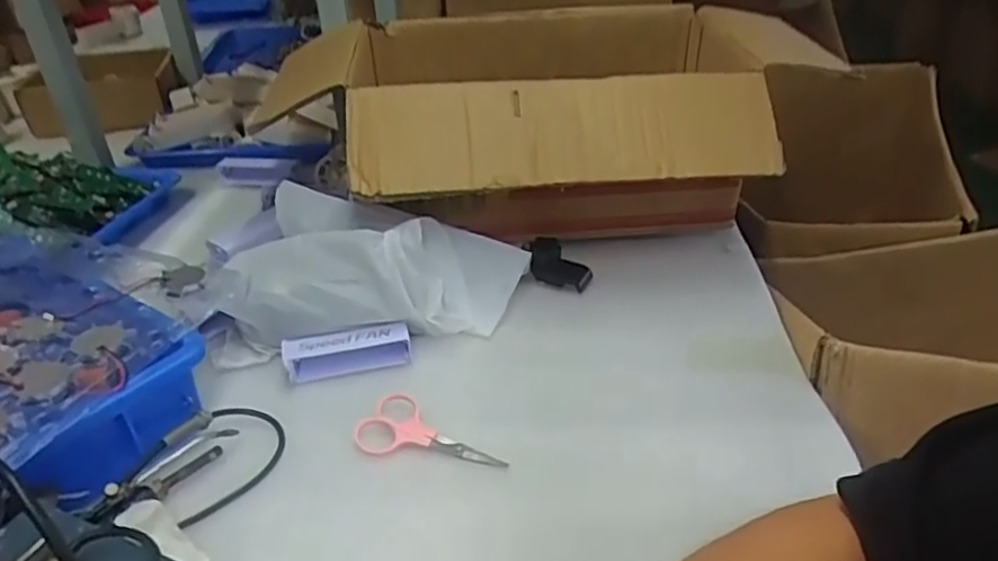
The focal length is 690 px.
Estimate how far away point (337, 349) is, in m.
0.55
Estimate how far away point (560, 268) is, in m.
0.65
